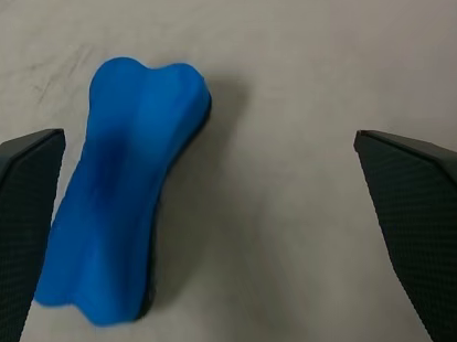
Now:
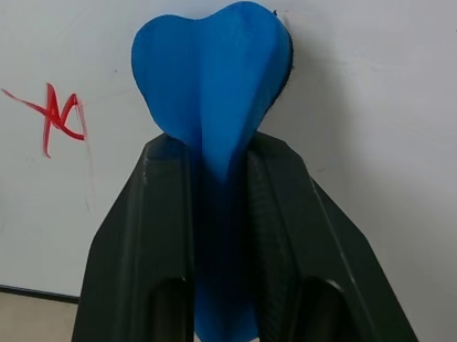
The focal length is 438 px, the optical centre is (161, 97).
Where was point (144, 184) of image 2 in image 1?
on the gripper
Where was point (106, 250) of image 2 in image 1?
on the gripper
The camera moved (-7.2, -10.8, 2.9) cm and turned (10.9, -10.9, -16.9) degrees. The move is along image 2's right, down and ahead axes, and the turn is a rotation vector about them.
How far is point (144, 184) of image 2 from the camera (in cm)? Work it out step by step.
In image 1: it moves with the camera, so can't triangulate
Depth by eye: about 7.3 cm
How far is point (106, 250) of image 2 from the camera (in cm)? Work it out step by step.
In image 1: it moves with the camera, so can't triangulate
Depth by eye: about 6.6 cm
